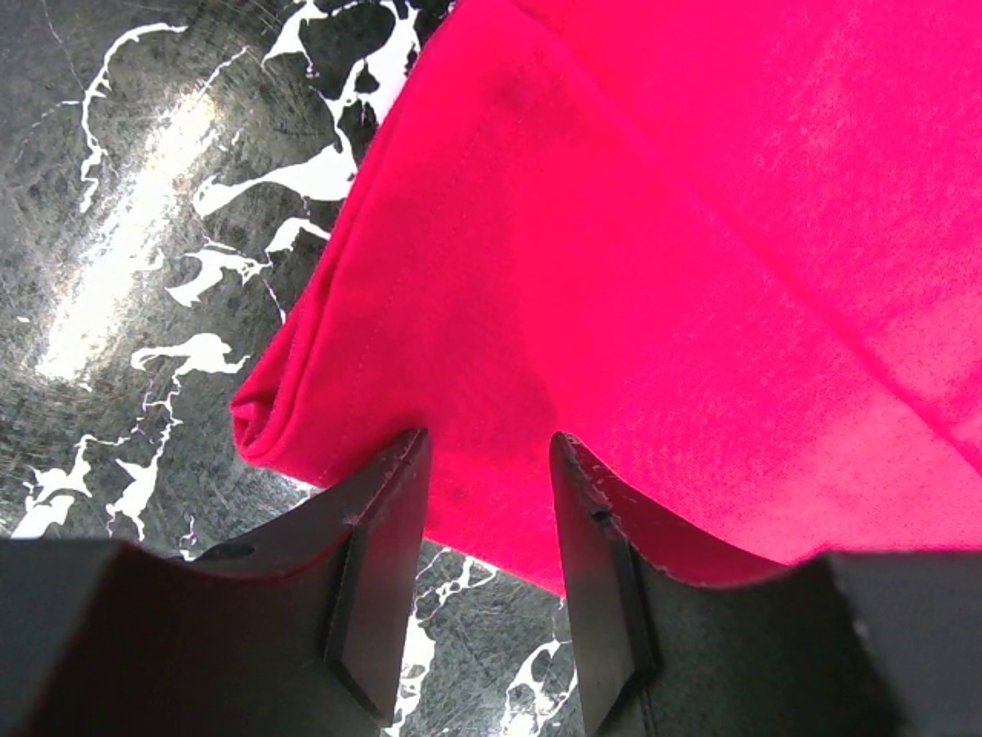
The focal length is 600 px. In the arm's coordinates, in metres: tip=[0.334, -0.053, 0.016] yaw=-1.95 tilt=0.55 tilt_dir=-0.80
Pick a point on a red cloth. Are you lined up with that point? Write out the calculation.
Red cloth: at (672, 231)
Where the gripper would land: (479, 439)
Gap right in the picture ≈ 0.047 m
Gap up in the picture ≈ 0.052 m
Picture right, in the arm's axes = (cos(yaw), sin(yaw)) = (cos(-1.95), sin(-1.95)) = (-0.370, -0.929)
Picture up, in the arm's axes = (-sin(yaw), cos(yaw)) = (0.929, -0.370)
Move = gap right · picture right + gap up · picture up = 0.047 · (-0.370, -0.929) + 0.052 · (0.929, -0.370) = (0.031, -0.063) m
Target = tip + move = (0.334, -0.053) + (0.031, -0.063) = (0.365, -0.116) m
Length of the move = √(0.031² + (-0.063)²) = 0.070 m
Lined up (within 0.02 m)? 0.070 ≥ 0.02, so no
